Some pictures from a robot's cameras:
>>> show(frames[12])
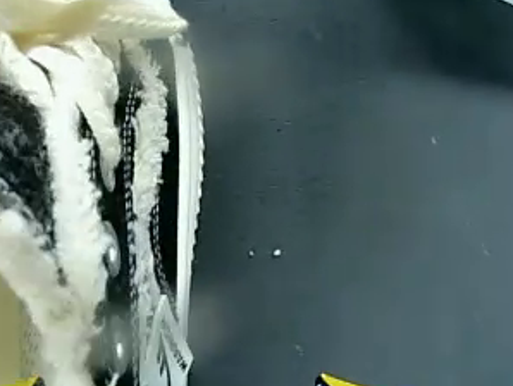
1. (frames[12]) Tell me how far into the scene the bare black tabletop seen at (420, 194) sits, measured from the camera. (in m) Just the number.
0.171
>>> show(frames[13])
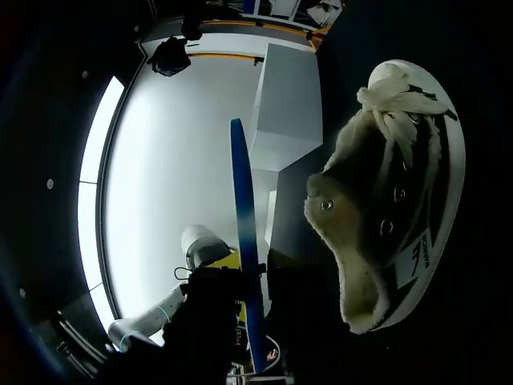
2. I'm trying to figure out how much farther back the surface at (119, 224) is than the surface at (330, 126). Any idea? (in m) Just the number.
1.093
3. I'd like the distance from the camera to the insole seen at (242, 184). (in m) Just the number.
0.088
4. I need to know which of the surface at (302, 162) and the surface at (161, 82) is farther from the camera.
surface at (161, 82)
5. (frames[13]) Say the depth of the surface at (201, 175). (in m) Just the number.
1.527
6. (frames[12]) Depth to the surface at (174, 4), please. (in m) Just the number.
0.156
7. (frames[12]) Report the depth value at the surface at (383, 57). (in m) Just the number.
0.174
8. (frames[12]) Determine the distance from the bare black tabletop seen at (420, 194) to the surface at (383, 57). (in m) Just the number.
0.071
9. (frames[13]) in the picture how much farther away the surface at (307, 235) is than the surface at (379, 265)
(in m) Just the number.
0.293
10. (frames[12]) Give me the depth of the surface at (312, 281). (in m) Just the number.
0.156
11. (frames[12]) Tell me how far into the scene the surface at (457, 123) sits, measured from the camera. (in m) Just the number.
0.180
